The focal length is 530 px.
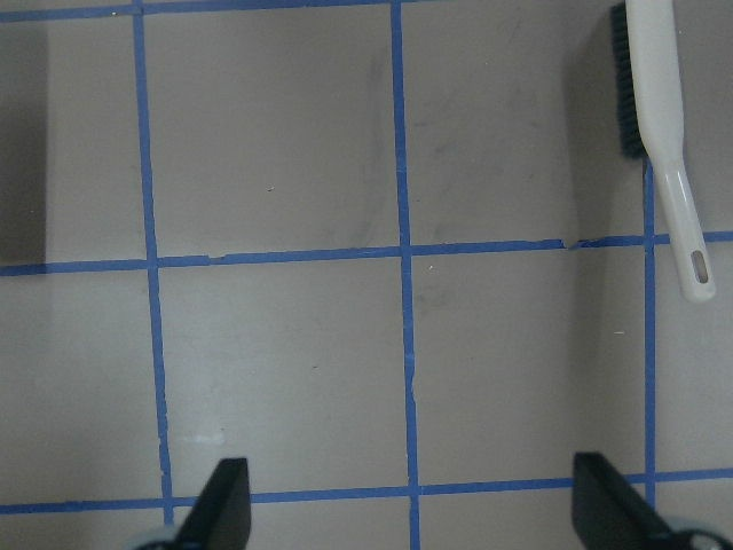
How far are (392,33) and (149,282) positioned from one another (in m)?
0.33

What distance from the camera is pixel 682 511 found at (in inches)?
20.99

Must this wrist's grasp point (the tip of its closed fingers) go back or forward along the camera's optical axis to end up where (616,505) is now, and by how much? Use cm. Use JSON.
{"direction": "back", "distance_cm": 4.1}

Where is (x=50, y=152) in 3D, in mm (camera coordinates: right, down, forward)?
(-300, -118, 502)

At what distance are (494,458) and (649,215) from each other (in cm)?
28.2

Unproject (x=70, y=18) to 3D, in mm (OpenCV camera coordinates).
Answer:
(-277, -241, 493)

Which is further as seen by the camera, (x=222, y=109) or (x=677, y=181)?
(x=222, y=109)

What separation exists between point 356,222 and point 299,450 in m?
0.23

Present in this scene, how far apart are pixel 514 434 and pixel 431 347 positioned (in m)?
0.12

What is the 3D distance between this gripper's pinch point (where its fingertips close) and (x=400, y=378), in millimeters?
363

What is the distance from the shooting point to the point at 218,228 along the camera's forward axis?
509 mm

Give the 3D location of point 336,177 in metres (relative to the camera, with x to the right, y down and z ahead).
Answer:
(-0.030, -0.096, 0.507)

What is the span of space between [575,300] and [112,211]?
1.487 ft

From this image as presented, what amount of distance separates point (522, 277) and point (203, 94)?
351 mm

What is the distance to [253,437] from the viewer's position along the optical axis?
0.52 m

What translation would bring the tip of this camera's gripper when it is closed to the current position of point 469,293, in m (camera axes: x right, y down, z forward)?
(0.086, -0.042, 0.356)

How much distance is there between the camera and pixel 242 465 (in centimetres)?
13.8

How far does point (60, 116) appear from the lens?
19.66 inches

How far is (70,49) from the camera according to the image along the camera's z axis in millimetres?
495

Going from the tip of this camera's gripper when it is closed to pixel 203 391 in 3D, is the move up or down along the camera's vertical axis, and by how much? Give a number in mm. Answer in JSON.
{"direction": "down", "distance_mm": 54}

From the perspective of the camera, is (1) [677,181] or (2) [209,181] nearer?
(1) [677,181]

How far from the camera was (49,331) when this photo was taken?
51.3cm

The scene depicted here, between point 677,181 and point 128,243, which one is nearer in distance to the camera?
point 677,181

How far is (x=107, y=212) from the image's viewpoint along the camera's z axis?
506mm

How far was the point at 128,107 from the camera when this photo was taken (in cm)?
49.9
